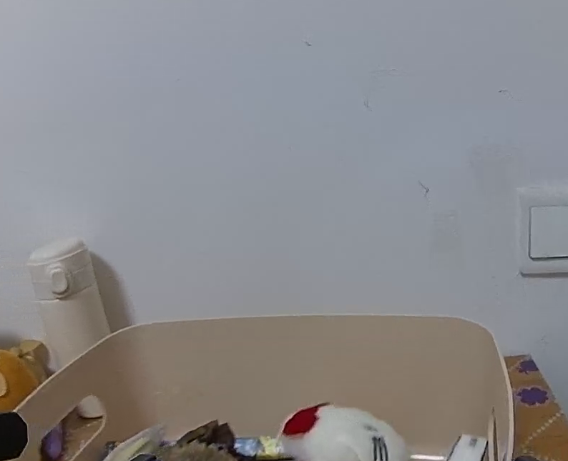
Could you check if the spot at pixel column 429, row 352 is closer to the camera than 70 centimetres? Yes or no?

Yes.

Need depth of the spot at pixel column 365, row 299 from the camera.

About 52.0 centimetres.

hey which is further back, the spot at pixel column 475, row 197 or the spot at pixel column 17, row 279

The spot at pixel column 17, row 279.

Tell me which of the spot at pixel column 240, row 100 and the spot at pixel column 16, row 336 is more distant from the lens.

The spot at pixel column 16, row 336.

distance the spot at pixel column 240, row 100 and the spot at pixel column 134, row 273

About 20.6 centimetres.

